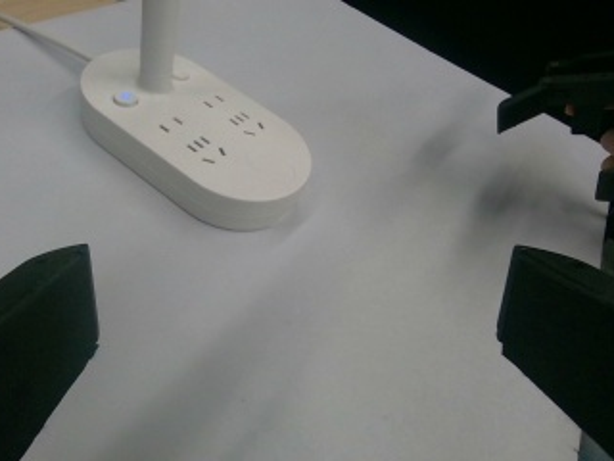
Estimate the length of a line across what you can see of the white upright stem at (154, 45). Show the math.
Real size ≈ 2.2 cm
Endpoints: (140, 45), (174, 47)
Size in the image = √((174 - 140)² + (47 - 45)²) = 34 px
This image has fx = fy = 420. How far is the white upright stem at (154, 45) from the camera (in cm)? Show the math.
Depth = focal length × real size / size in the image = 420 × 2.2 / 34 = 27.2 cm
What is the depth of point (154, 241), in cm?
25.2
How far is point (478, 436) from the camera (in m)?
0.226
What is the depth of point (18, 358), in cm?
6.3
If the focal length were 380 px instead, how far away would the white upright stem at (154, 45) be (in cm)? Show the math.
Depth = focal length × real size / size in the image = 380 × 2.2 / 34 = 24.6 cm
